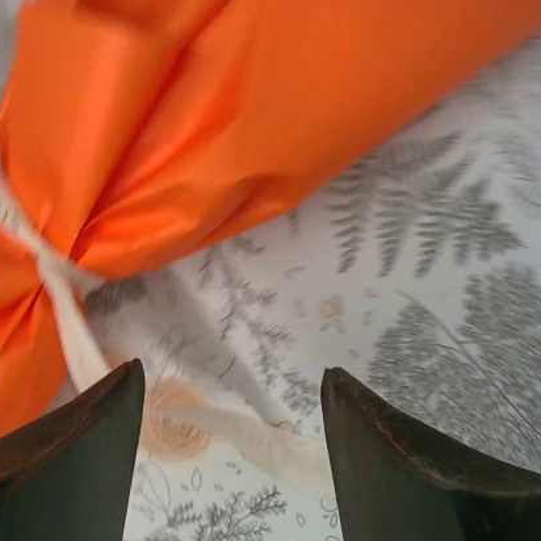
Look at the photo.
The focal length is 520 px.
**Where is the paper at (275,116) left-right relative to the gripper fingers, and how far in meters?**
right 0.015

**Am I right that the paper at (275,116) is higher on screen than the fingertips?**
yes

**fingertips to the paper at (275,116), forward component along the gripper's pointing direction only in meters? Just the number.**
0.097

